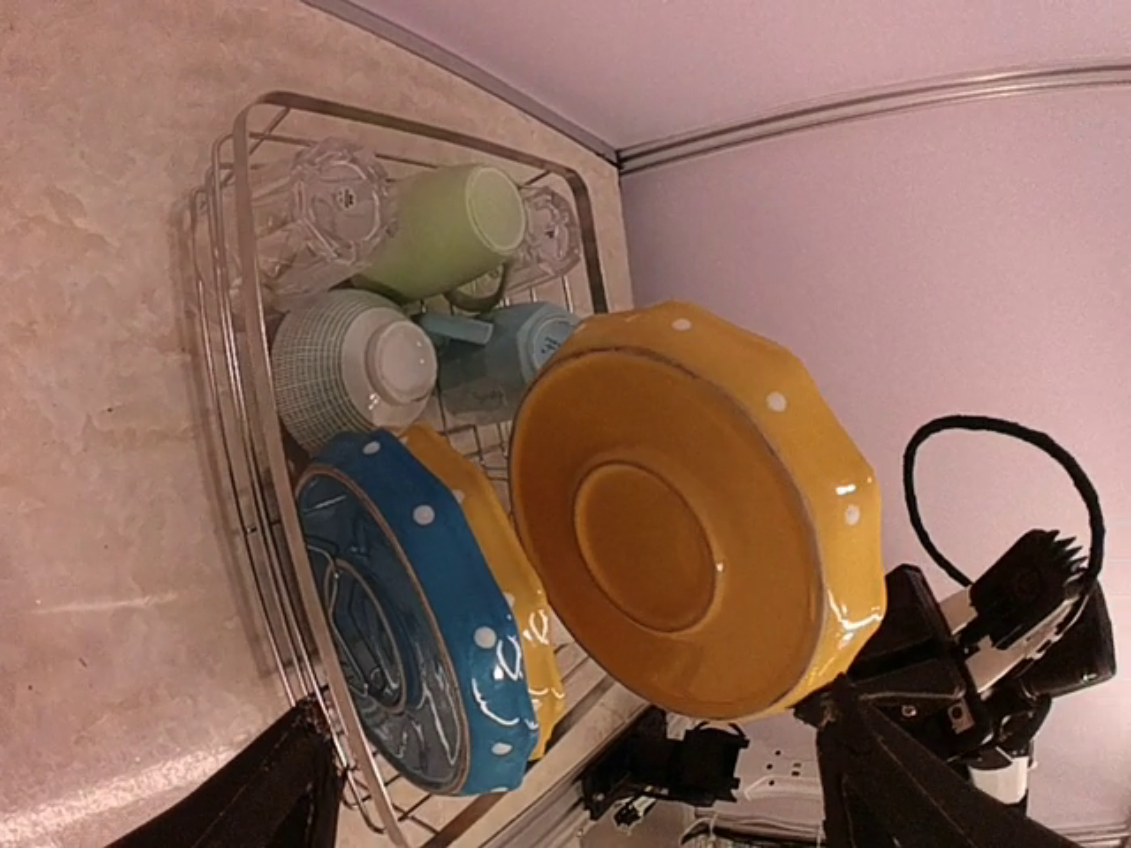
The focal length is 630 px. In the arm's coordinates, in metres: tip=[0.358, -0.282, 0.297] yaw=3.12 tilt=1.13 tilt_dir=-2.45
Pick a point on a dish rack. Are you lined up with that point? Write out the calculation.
Dish rack: at (414, 811)
Where the gripper would land if lowered straight down: (91, 588)
Offset right in the picture ~ 0.230 m
Offset up in the picture ~ -0.183 m
Picture right, in the arm's axes = (cos(yaw), sin(yaw)) = (cos(3.12), sin(3.12)) = (-1.000, 0.022)
Picture up, in the arm's axes = (-sin(yaw), cos(yaw)) = (-0.022, -1.000)
Move = offset right * picture right + offset up * picture up = 0.230 * (-1.000, 0.022) + (-0.183) * (-0.022, -1.000) = (-0.226, 0.188) m
Target = tip + move = (0.358, -0.282) + (-0.226, 0.188) = (0.132, -0.094) m
Distance to move = sqrt((-0.226)**2 + 0.188**2) = 0.294 m
Lined up (within 0.02 m)? 0.294 >= 0.02, so no
